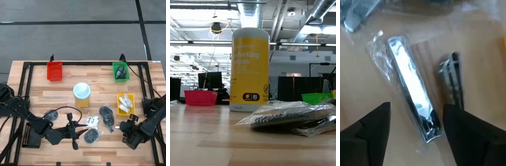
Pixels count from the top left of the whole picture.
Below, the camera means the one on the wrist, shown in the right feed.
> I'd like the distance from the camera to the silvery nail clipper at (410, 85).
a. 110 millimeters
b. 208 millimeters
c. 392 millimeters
a
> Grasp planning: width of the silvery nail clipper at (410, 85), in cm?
1.6 centimeters
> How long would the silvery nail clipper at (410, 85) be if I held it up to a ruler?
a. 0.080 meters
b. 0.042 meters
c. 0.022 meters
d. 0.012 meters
a
